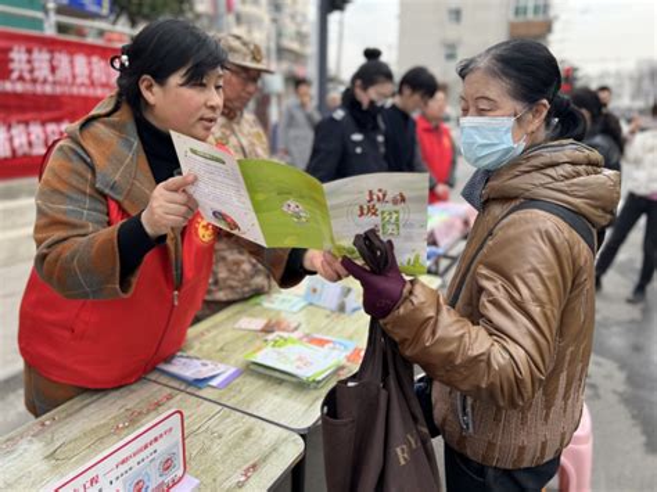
<question>In this picture, how far from the camera is the white face mask at <489, 140> (cm)? Digits only.</question>
<answer>117.2</answer>
<question>What's the 3D distance the white face mask at <489, 140> to the camouflage cap at <244, 51> (cm)? Digits only.</question>
<answer>109.5</answer>
<question>Depth to the camouflage cap, please. Use cm. Digits only.</question>
<answer>204.4</answer>
<question>Depth to point <534, 234>, please. Use cm. Digits only.</question>
<answer>103.5</answer>
<question>I'd like the distance from the camera to point <376, 304>. Use cm. Digits only.</question>
<answer>104.4</answer>
<question>Could you estimate how far point <125, 110> is from the camera (cm)? Digits only.</question>
<answer>135.9</answer>
<question>What's the depth of point <216, 175> in this frame (cm)? Digits only.</question>
<answer>114.4</answer>
